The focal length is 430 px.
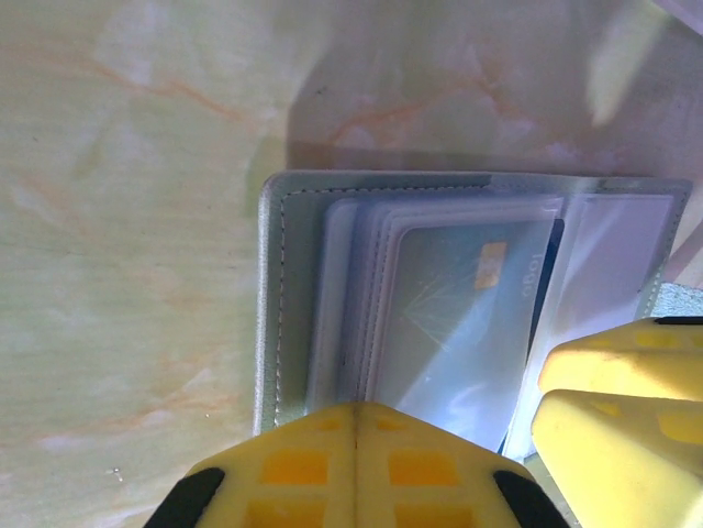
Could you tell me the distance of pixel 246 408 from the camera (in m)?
0.09

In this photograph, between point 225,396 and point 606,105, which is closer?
point 225,396

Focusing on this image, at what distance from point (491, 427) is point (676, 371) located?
49mm

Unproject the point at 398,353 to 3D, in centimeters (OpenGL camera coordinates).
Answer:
(1.0, -1.9, -9.2)

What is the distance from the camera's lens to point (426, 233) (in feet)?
0.28

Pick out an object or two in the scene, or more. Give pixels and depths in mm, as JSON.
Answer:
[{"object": "tabletop", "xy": [132, 221], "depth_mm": 69}]

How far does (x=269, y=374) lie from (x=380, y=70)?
0.07m

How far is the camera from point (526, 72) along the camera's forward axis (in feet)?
0.34

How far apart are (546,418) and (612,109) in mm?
90

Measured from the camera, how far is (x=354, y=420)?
3.17 inches

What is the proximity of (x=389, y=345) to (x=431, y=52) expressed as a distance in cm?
6.1

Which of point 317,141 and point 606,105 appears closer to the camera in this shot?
point 317,141

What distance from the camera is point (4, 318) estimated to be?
2.53 inches

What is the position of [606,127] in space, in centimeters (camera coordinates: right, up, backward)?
(7.6, 4.0, -12.7)

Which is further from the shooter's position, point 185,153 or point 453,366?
point 453,366

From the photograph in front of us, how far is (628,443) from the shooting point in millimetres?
84

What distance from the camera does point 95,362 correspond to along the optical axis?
0.07 metres

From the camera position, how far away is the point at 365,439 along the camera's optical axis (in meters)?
0.07
